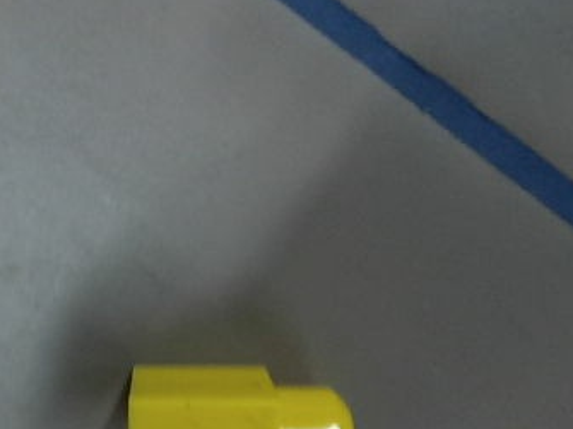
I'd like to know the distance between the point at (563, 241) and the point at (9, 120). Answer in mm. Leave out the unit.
155
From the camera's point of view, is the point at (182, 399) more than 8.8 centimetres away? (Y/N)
Y
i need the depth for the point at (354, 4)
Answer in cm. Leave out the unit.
21.5
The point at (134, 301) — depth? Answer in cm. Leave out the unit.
21.3
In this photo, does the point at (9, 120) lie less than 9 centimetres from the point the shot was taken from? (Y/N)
N
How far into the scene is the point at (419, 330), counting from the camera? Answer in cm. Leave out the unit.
22.4
